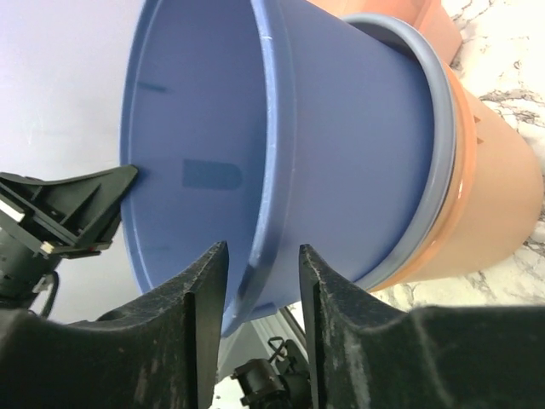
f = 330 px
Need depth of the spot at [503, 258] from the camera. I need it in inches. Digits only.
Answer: 15.5
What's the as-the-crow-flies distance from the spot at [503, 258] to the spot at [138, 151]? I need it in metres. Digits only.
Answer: 0.424
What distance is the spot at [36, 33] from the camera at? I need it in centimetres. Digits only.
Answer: 44.2
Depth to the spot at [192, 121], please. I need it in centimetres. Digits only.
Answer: 31.8
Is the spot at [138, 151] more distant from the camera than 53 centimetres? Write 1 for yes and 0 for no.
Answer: 0
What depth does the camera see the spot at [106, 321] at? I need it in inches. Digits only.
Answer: 2.6
